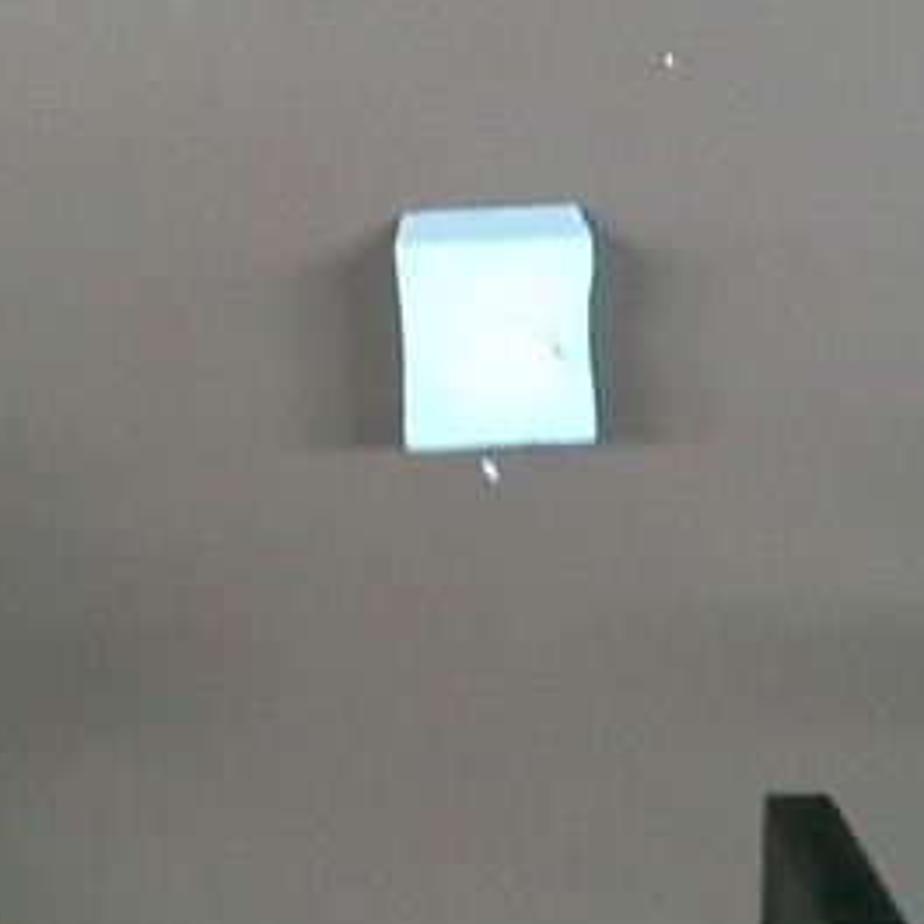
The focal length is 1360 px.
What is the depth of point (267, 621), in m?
0.484
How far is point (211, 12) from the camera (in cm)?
42.9
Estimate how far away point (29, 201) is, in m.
0.445
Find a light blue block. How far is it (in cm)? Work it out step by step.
Pixel: (495, 281)
Opposite edges: (403, 333), (585, 323)
Span in the image = √((585 − 403)² + (333 − 323)²) = 182 px
Actual span ≈ 5.3 cm
Depth = focal length × actual span ÷ span in the image = 1360 × 5.3 ÷ 182 = 39.6 cm
